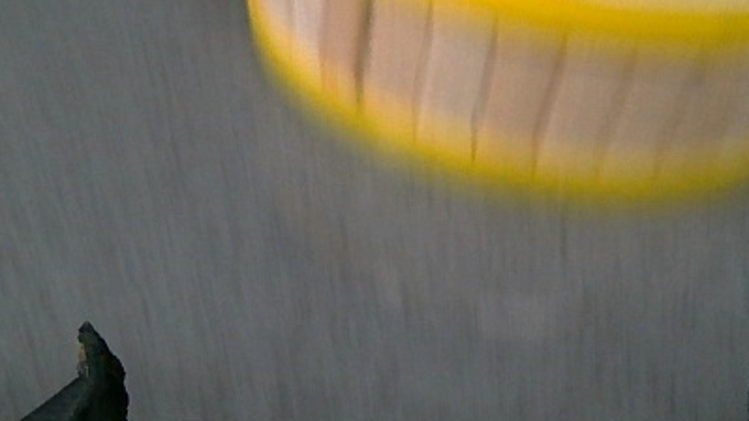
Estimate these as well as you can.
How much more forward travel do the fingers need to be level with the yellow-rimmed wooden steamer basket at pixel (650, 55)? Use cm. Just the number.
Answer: 10.4
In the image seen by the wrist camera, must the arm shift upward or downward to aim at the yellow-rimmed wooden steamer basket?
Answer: up
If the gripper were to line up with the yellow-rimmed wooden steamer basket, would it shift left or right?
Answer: right
